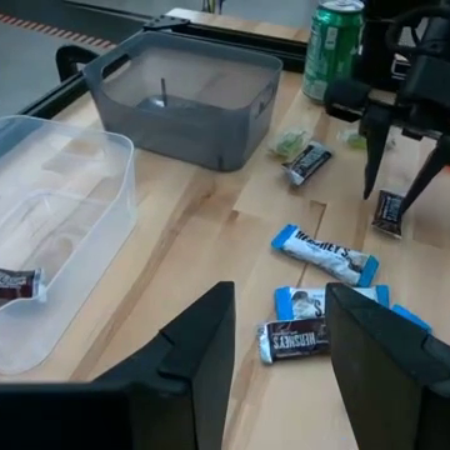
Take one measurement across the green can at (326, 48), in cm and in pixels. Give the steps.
Physical size ≈ 6.3 cm
Edges: (307, 45), (357, 54)
Size in pixels = √((357 - 307)² + (54 - 45)²) = 51 px
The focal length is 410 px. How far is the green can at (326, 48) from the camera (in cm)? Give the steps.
Distance from the camera = focal length × physical size / size in pixels = 410 × 6.3 / 51 = 50.6 cm
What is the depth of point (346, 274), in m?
0.34
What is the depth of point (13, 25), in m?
2.84
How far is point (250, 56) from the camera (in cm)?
48.7
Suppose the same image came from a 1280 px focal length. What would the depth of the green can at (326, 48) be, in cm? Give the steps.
Distance from the camera = focal length × physical size / size in pixels = 1280 × 6.3 / 51 = 158.1 cm
